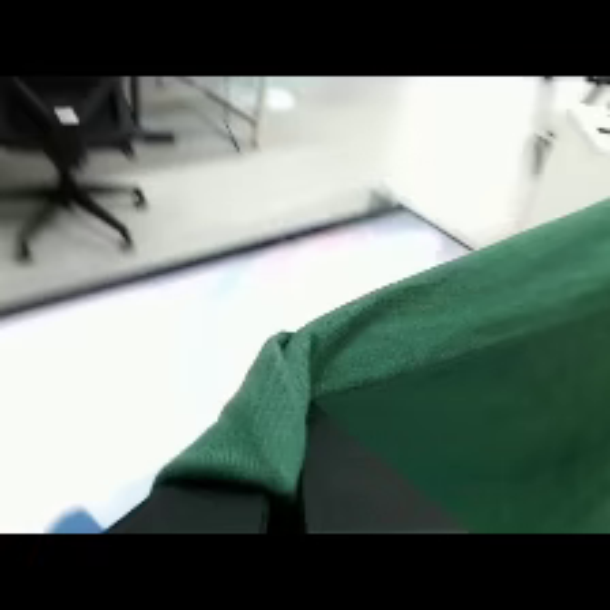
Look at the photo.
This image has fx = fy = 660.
**What's the depth of the point at (x=47, y=518) in this frame (centimetres)?**
74.8 cm

**Check: the point at (x=254, y=306) nearer than 300 cm to camera?**
Yes

**Is the point at (x=162, y=322) further back in the scene than the point at (x=39, y=393)?**
Yes

**Q: distance between the point at (x=39, y=393) and the point at (x=162, y=322) (centimetres)?**
23.1 cm

**Of the point at (x=142, y=434) and the point at (x=28, y=510), which is a longer way from the camera?**
The point at (x=142, y=434)

**Along the viewing direction, how far away is the point at (x=420, y=254) (centimetres)?**
132.9 cm

